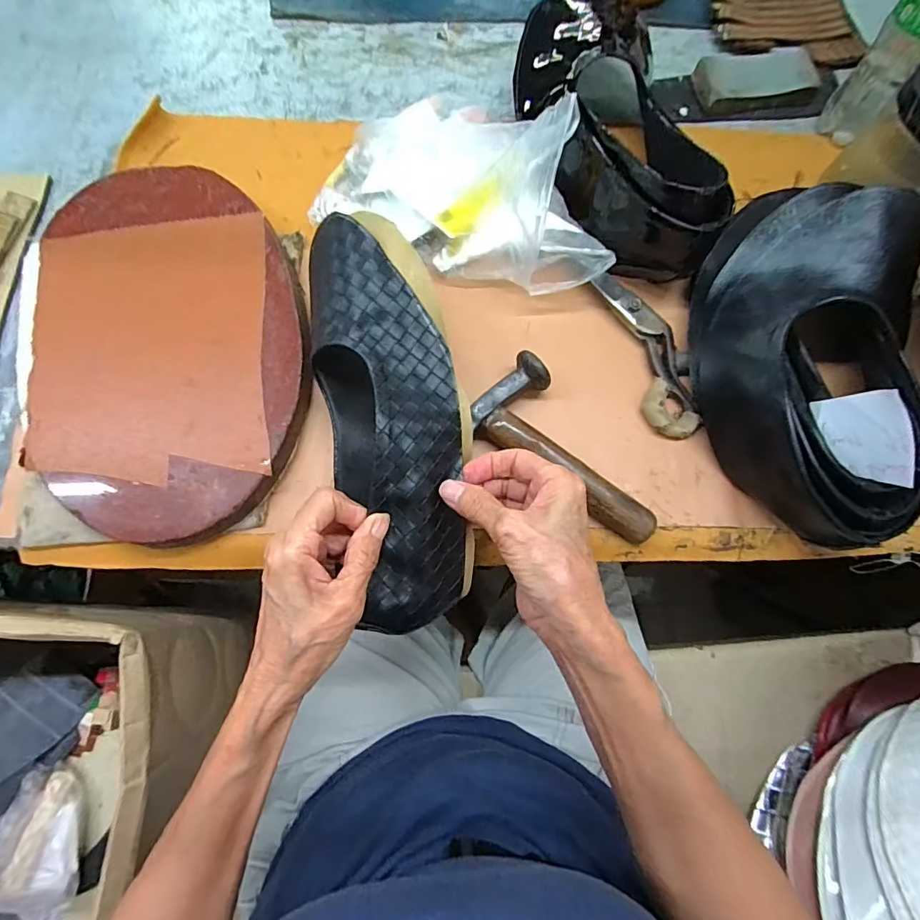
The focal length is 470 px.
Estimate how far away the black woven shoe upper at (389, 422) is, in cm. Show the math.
Opposite edges: (357, 212), (432, 622)
Physical size ≈ 26.9 cm
Apparent size = √((432 - 357)² + (622 - 212)²) = 417 px
Depth = focal length · physical size / apparent size = 470 · 26.9 / 417 = 30.3 cm
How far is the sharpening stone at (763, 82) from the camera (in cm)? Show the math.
Opposite edges: (692, 85), (814, 64)
Physical size ≈ 11.4 cm
Apparent size = √((814 - 692)² + (85 - 64)²) = 124 px
Depth = focal length · physical size / apparent size = 470 · 11.4 / 124 = 43.2 cm
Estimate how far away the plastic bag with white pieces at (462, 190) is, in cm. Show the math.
Opposite edges: (309, 212), (615, 260)
Physical size ≈ 23.9 cm
Apparent size = √((615 - 309)² + (260 - 212)²) = 310 px
Depth = focal length · physical size / apparent size = 470 · 23.9 / 310 = 36.2 cm
